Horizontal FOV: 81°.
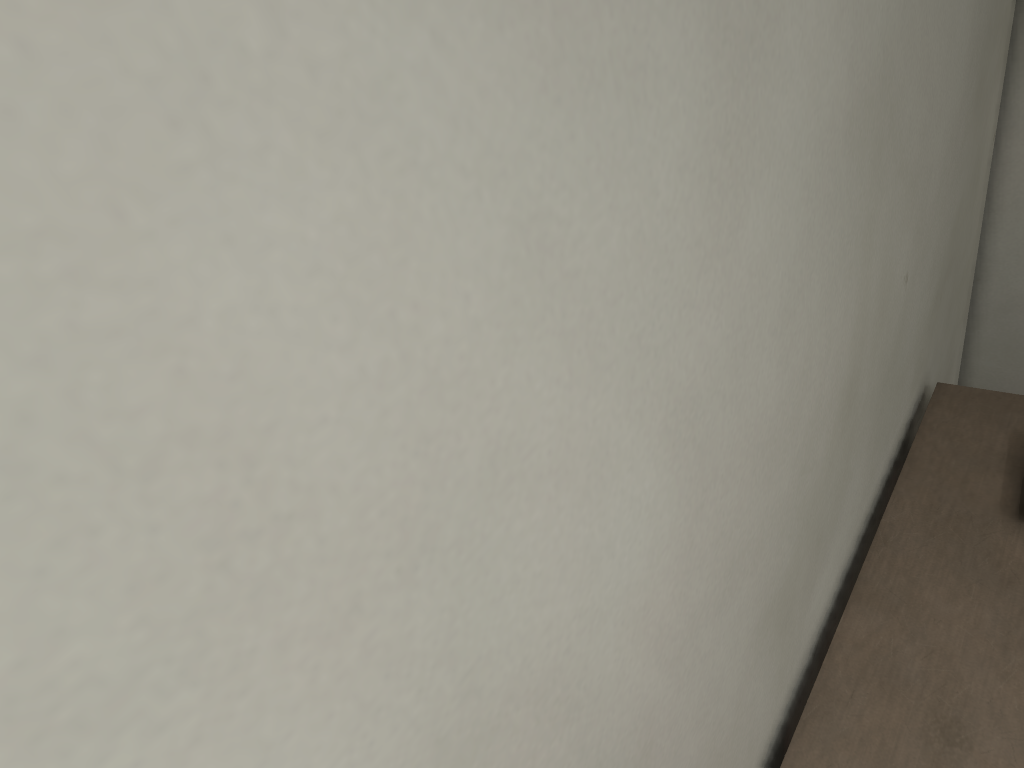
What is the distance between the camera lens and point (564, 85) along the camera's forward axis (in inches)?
10.19

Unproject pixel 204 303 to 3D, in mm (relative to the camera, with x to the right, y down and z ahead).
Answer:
(-86, -23, 167)

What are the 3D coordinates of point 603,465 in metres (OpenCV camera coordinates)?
(0.053, 0.047, 0.342)

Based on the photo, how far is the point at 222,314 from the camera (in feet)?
0.561

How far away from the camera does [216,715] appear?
0.193 m

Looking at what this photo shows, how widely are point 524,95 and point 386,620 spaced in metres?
0.220

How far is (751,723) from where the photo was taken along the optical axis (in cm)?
69.7

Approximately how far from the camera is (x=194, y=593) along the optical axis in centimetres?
18.0

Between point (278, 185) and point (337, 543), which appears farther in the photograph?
point (337, 543)

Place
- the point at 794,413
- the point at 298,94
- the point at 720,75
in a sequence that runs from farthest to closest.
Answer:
the point at 794,413 > the point at 720,75 > the point at 298,94

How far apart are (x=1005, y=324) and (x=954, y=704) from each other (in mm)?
1173

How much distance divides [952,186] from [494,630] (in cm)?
115.8

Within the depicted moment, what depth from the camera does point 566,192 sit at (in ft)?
0.896

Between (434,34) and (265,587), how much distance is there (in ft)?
0.645

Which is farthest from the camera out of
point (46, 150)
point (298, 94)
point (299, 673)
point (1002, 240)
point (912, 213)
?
point (1002, 240)

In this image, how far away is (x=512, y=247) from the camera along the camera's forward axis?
254 mm

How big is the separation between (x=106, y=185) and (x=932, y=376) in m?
1.518

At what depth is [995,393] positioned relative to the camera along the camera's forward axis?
44.83 inches

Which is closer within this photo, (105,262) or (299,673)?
(105,262)

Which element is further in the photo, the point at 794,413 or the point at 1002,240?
the point at 1002,240

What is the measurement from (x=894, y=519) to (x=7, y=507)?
115.7 centimetres

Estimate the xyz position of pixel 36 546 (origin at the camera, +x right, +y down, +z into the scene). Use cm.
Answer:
(-11.9, 4.1, 14.8)

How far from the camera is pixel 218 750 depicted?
196mm
